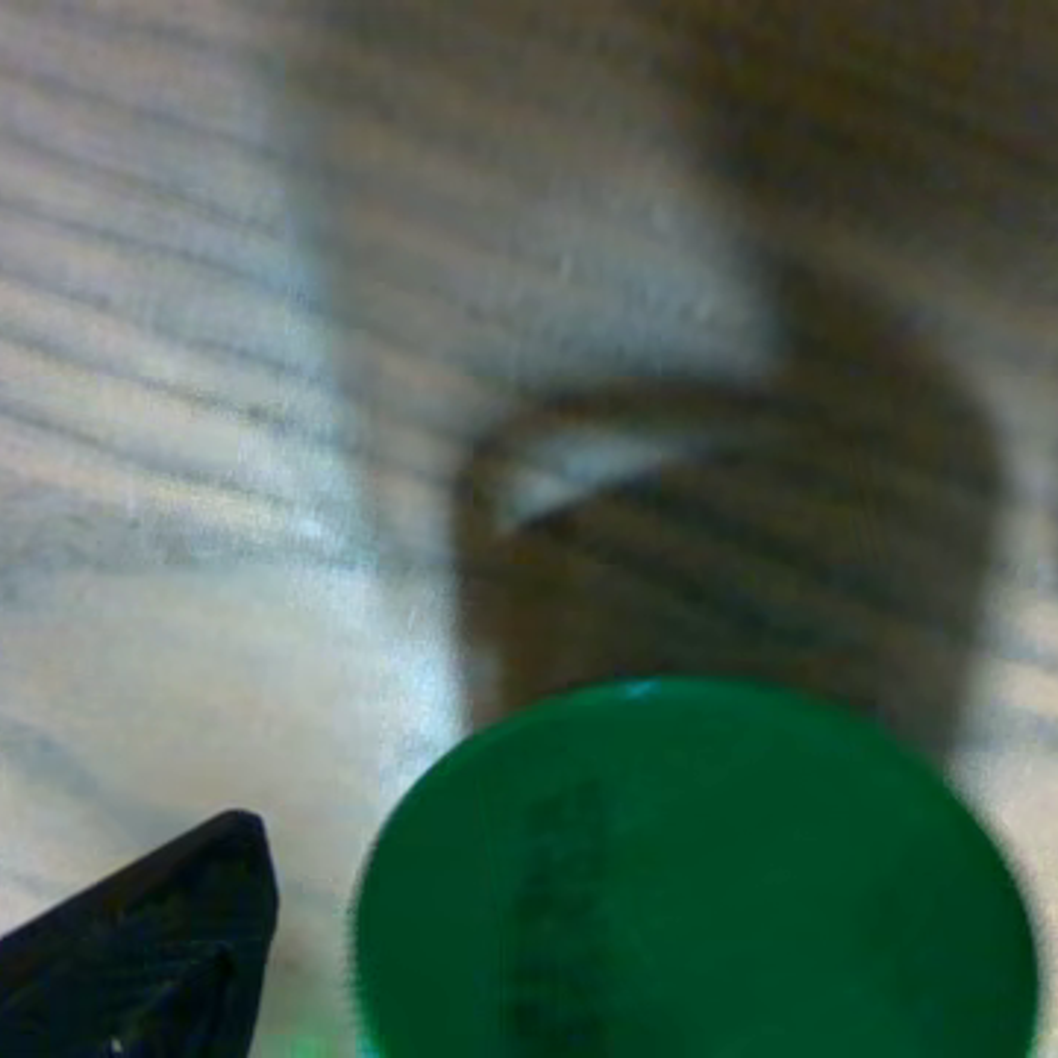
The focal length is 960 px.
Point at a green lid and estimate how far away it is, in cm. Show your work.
Location: (683, 877)
Opposite edges: (365, 868), (1006, 868)
Apparent span = 1006 - 365 = 641 px
Actual span ≈ 6.9 cm
Distance from the camera = focal length * actual span / apparent span = 960 * 6.9 / 641 = 10.3 cm
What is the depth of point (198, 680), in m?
0.126
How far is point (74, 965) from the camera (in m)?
0.067
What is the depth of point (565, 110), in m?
0.091
